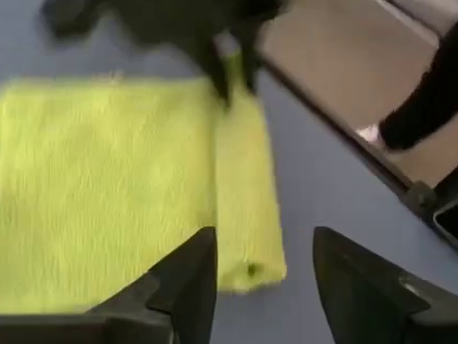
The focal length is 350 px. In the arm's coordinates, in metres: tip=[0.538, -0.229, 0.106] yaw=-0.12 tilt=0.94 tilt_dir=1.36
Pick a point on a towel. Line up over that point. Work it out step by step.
Towel: at (132, 164)
Where the gripper would land: (229, 314)
Gap right in the image ≈ -0.063 m
Gap up in the image ≈ 0.089 m
Image right, in the arm's axes = (cos(yaw), sin(yaw)) = (cos(-0.12), sin(-0.12)) = (0.993, -0.120)
Image up, in the arm's axes = (-sin(yaw), cos(yaw)) = (0.120, 0.993)
Move = gap right × image right + gap up × image up = -0.063 × (0.993, -0.120) + 0.089 × (0.120, 0.993) = (-0.052, 0.096) m
New position = tip + move = (0.538, -0.229) + (-0.052, 0.096) = (0.486, -0.133) m
Length of the move = √((-0.052)² + 0.096²) = 0.109 m
Lined up already (within 0.02 m)? 0.109 ≥ 0.02, so no
